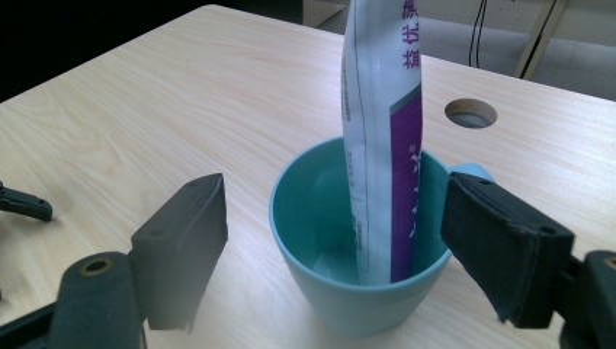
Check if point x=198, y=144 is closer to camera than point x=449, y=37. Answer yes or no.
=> Yes.
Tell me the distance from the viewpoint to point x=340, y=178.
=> Estimated at 19.1 centimeters.
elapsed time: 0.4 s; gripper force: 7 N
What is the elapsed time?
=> 0.4 s
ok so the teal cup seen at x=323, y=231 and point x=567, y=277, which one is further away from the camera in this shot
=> Farther: the teal cup seen at x=323, y=231
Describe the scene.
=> A pair of dark gripper fingers is positioned around a container on a light wood-grain table. A white and purple packet with printed characters stands upright inside it. A round hole in the tabletop is visible behind it.
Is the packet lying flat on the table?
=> No, it's standing upright.
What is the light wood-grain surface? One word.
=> Table
